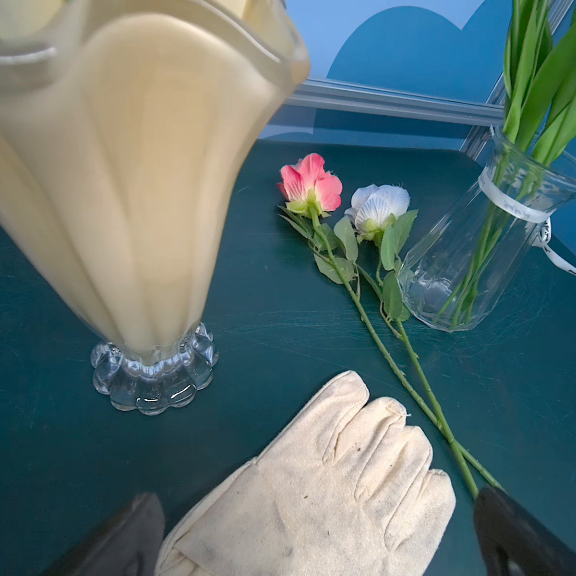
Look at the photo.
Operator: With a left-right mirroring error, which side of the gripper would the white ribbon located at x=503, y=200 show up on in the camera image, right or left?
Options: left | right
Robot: left
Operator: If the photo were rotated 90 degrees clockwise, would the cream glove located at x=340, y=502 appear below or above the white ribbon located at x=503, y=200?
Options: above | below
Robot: above
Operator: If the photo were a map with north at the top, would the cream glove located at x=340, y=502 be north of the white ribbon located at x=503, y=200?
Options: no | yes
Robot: no
